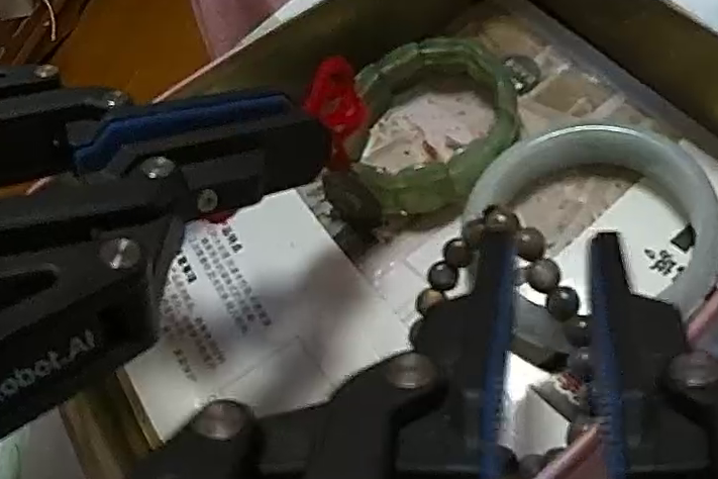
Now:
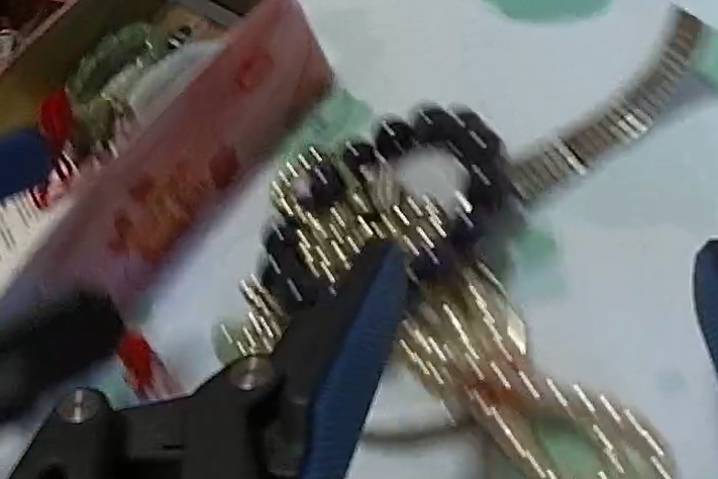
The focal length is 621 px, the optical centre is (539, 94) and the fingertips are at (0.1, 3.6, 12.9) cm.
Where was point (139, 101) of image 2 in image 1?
[460, 148]
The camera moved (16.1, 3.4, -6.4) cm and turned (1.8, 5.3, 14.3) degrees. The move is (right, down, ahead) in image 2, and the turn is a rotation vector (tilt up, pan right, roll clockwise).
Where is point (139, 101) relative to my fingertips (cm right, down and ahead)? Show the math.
Same point in image 1: (460, 148)
Lens distortion: too large to triangulate
Depth ≈ 23.8 cm
Right of the camera ≈ -18.1 cm
Down from the camera ≈ 0.3 cm
From the fingertips = (right, down, depth) − fingertips = (-18.1, 0.3, 23.8) − (0.1, 3.6, 12.9) = (-18.2, -3.3, 10.9) cm
Would the fingertips close on that exact spot? no
